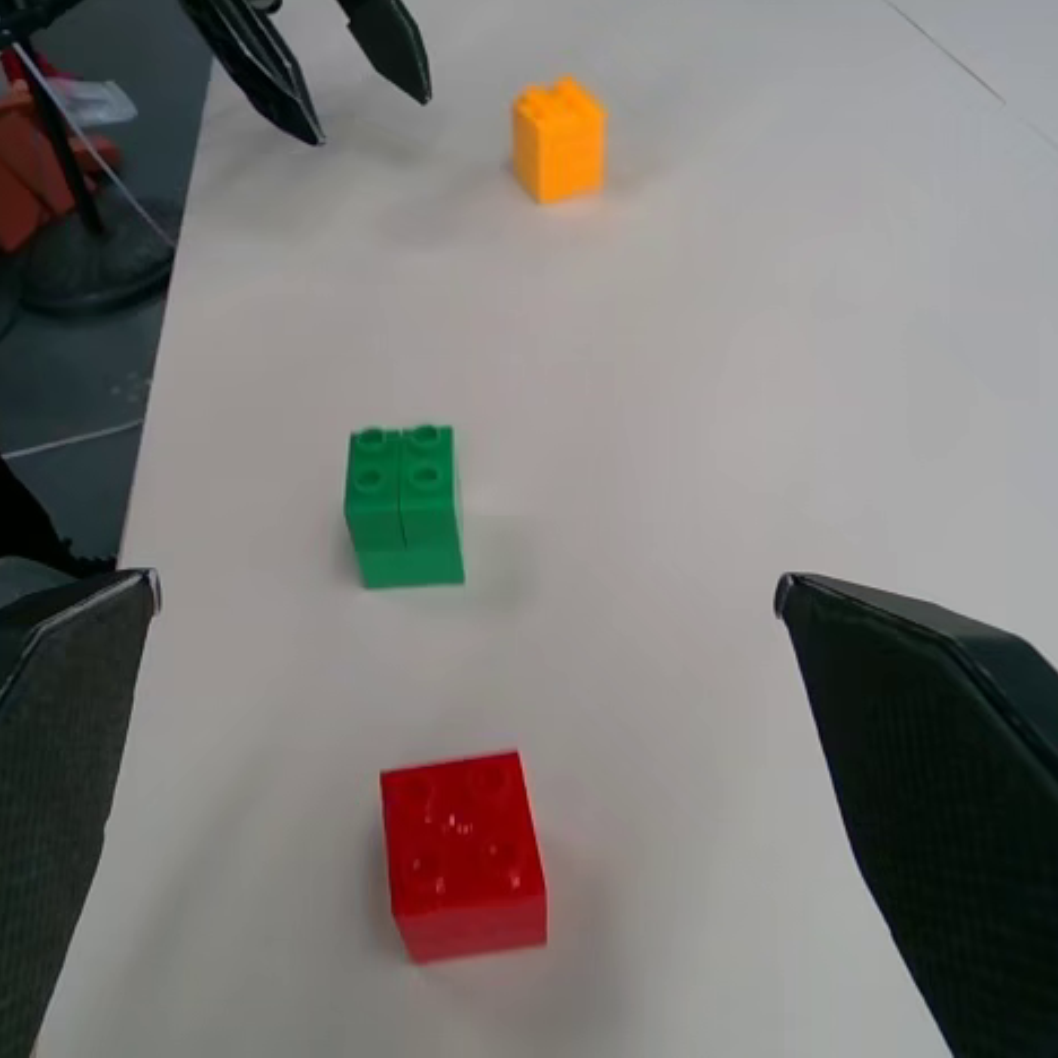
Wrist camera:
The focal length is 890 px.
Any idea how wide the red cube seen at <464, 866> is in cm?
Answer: Around 2.9cm
